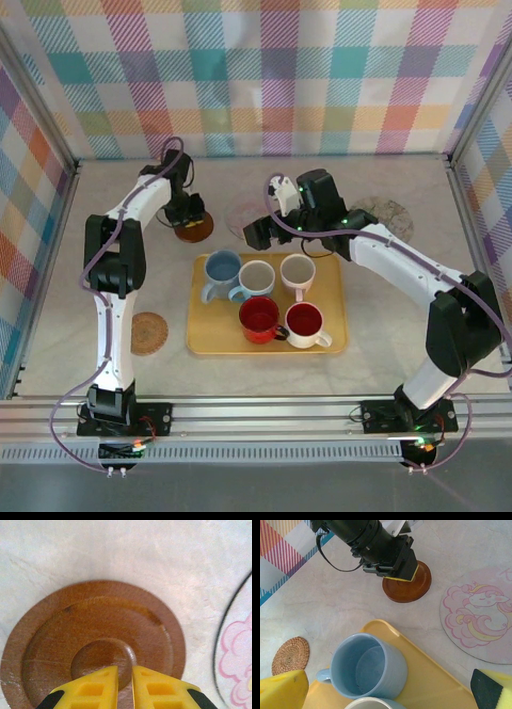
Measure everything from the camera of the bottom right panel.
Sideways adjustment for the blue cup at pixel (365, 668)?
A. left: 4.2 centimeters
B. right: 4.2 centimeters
A.
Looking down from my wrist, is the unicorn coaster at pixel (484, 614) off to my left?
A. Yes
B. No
B.
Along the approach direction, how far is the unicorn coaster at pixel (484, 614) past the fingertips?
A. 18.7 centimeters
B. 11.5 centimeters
A.
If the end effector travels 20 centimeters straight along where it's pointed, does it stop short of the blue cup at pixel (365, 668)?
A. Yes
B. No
B.
